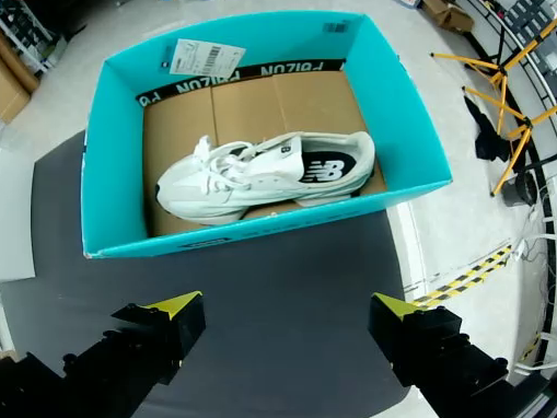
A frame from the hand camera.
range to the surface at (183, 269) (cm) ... 33
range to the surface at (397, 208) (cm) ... 114
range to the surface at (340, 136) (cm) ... 27
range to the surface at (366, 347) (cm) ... 31
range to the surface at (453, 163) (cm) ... 120
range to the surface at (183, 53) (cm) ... 27
